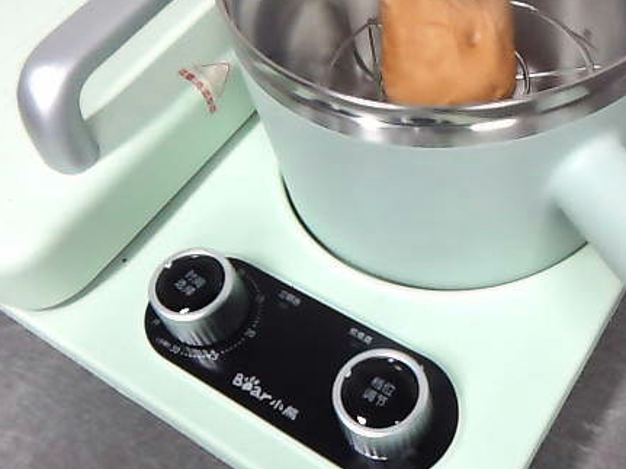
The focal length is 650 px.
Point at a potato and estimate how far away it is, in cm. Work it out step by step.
Pixel: (445, 35)
Edges: (382, 42), (513, 42)
Span in pixels = 513 - 382 = 131 px
Actual span ~ 4.5 cm
Distance = focal length * actual span / span in pixels = 650 * 4.5 / 131 = 22.3 cm
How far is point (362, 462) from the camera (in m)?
0.23
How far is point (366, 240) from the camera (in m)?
0.24
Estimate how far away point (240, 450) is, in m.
0.24
